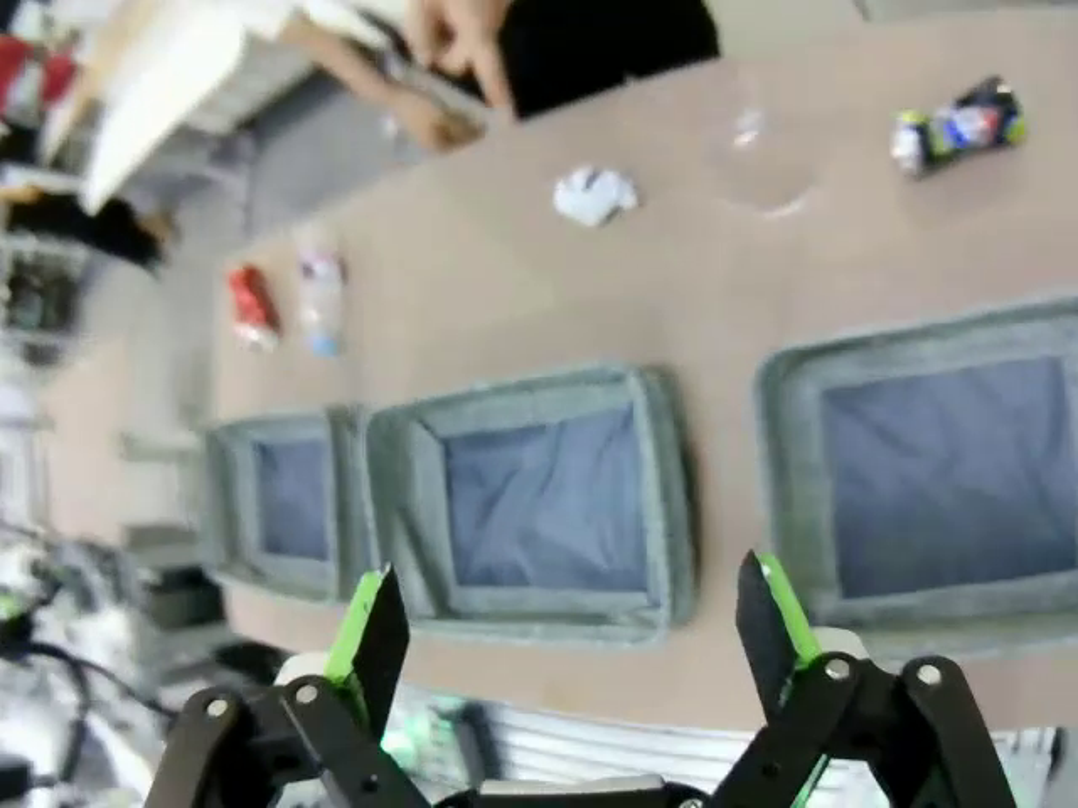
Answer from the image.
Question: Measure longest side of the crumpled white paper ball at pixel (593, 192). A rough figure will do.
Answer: roughly 8 centimeters

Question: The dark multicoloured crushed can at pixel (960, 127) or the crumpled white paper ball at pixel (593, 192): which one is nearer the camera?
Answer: the dark multicoloured crushed can

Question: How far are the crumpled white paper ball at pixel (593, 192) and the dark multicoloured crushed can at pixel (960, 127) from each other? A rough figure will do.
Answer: roughly 32 centimeters

